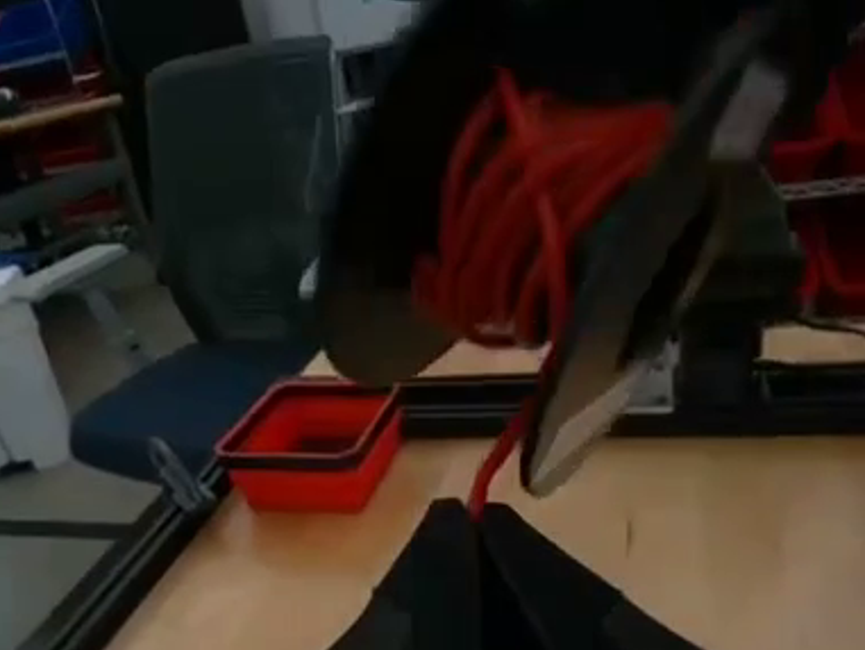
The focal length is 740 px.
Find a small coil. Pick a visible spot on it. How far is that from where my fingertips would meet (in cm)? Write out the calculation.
Where the fingertips would meet: pixel (483, 539), depth ~ 11.0 cm
Small coil: pixel (507, 201), depth ~ 9.3 cm
Forward = object depth - fingertip depth = 9.3 - 11.0 = -1.7 cm
Right of the fingertips ~ 0.1 cm
Down from the fingertips ~ -4.5 cm
Distance = sqrt(forward**2 + right**2 + down**2) = sqrt((-1.7)**2 + 0.1**2 + (-4.5)**2) = 4.8 cm
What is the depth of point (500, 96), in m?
0.093
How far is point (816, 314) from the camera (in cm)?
179.4
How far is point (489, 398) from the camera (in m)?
0.605
